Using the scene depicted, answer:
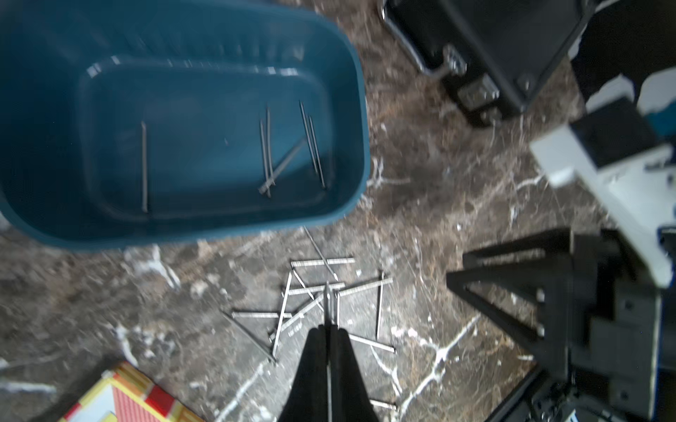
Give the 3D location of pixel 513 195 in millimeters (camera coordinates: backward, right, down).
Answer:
(-340, 261, -12)

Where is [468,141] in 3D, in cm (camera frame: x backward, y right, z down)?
(-32.0, 18.4, -8.1)

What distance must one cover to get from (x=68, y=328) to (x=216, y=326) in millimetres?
113

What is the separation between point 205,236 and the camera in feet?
0.549

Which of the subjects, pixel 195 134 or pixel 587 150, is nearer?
pixel 587 150

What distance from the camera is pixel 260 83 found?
242 mm

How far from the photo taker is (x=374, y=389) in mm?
270

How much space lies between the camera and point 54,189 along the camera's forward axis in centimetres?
17.2

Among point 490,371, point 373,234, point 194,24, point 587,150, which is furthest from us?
point 490,371

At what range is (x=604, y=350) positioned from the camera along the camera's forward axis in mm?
122

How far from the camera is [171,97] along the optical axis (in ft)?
0.721

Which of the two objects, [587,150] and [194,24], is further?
[194,24]

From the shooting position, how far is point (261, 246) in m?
0.241

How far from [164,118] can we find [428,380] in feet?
1.299

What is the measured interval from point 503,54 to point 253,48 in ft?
0.864

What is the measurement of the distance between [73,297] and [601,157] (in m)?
0.379

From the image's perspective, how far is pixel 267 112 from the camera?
0.795 ft

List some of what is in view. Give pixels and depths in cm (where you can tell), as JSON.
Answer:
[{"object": "storage box", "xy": [44, 164]}, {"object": "desktop", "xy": [438, 219], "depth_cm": 30.3}, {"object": "single nail", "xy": [326, 297]}]
